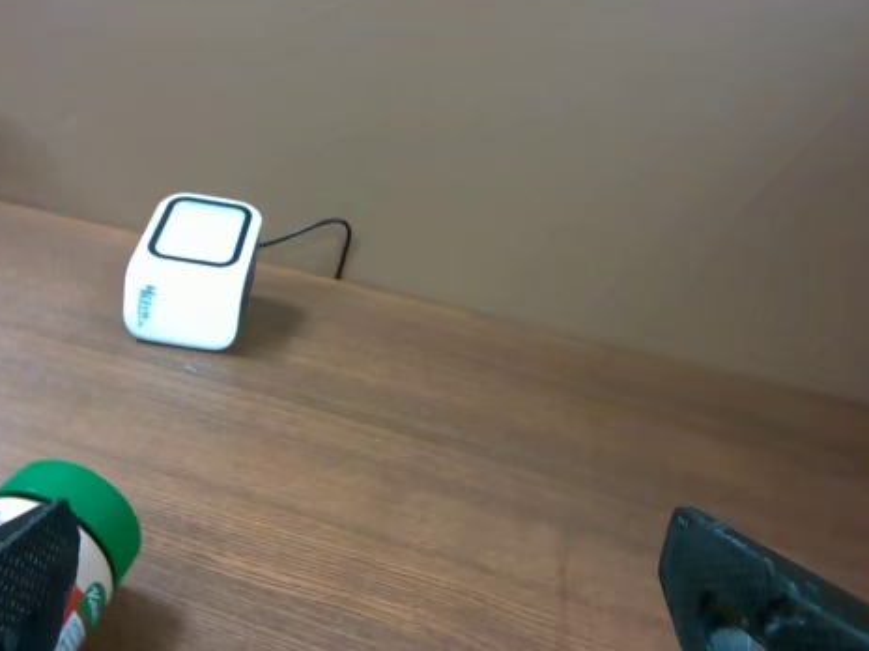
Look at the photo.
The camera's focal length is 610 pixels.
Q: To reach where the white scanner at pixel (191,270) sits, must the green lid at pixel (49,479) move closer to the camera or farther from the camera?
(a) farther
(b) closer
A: (a)
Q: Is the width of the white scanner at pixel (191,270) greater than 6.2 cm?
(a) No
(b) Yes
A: (b)
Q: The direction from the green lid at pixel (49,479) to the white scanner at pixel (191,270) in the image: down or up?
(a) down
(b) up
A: (b)
